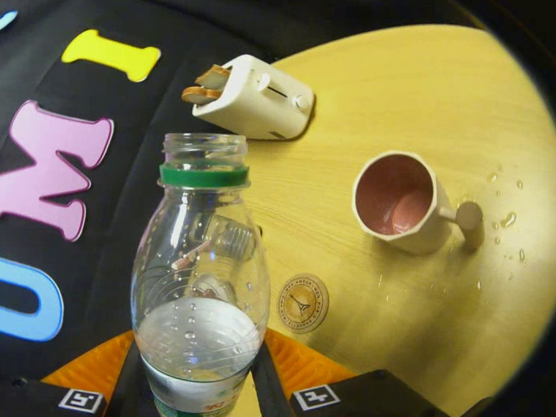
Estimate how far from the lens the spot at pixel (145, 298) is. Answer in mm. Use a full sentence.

The depth of the spot at pixel (145, 298) is 81 millimetres.

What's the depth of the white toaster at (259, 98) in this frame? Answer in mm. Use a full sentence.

The distance between the lens and the white toaster at (259, 98) is 410 millimetres.

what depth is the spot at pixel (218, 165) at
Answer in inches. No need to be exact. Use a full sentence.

In camera coordinates, the spot at pixel (218, 165) has a depth of 3 inches.

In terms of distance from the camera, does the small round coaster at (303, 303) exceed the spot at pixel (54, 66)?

no

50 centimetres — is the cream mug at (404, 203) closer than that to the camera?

yes

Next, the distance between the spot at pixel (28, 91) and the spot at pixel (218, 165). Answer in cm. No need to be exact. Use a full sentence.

The real-world distance between the spot at pixel (28, 91) and the spot at pixel (218, 165) is approximately 79 centimetres.

